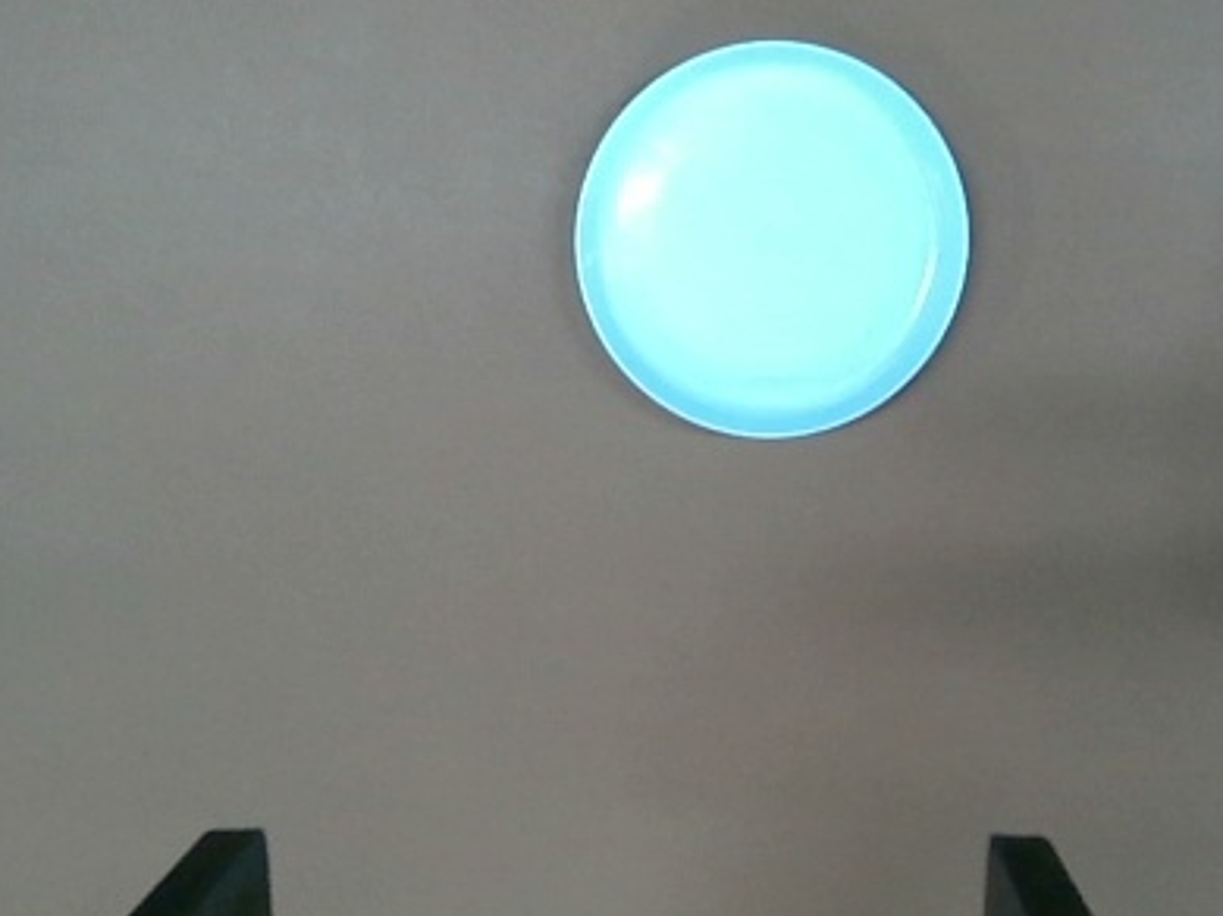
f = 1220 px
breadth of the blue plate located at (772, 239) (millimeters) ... 187
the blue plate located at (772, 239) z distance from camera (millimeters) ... 583
